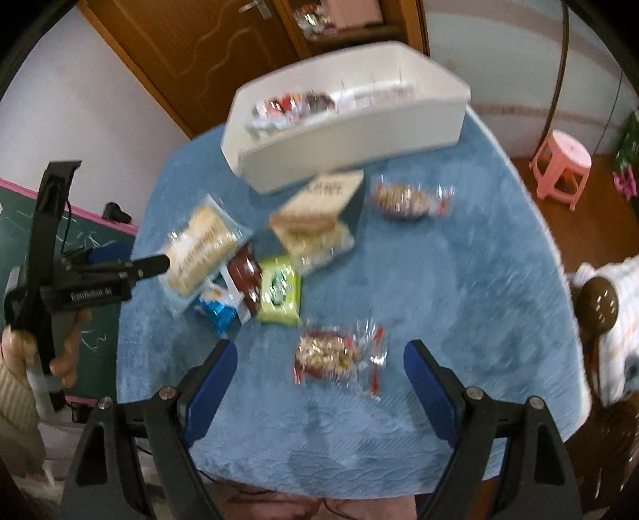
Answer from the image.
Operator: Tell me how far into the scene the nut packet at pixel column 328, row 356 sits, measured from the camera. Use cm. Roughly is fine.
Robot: Around 19 cm
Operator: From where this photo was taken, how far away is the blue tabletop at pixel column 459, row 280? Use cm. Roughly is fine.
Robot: Around 20 cm
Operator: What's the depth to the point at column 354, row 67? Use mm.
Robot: Around 318 mm
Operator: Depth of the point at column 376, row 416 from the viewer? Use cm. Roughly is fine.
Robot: Around 18 cm
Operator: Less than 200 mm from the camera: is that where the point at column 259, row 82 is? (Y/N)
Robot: N
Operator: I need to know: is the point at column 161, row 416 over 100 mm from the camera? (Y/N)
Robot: N
